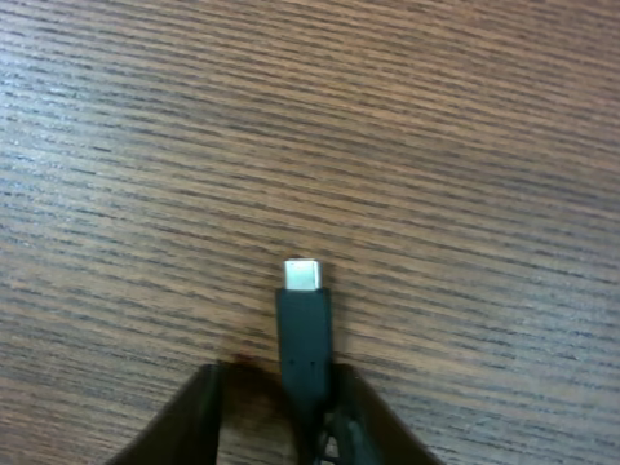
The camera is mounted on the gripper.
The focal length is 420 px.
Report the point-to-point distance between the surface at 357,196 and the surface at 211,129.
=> 3.6 cm.
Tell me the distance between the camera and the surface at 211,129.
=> 9.2 cm.
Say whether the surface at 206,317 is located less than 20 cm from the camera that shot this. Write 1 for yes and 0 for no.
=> 1
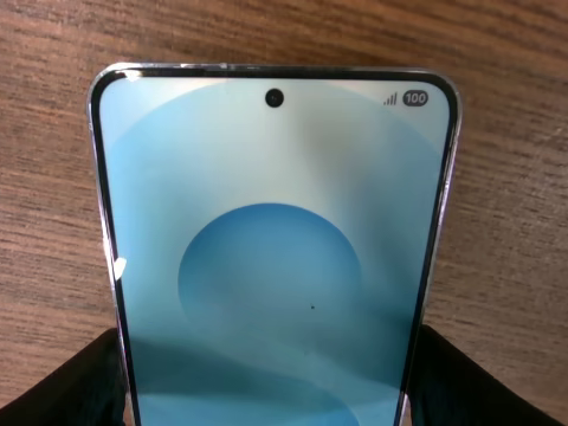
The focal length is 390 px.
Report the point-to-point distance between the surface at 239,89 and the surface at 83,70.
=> 3.6 cm.
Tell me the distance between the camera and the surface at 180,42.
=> 7.6 cm.
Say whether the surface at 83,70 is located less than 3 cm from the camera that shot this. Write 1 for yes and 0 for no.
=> 0
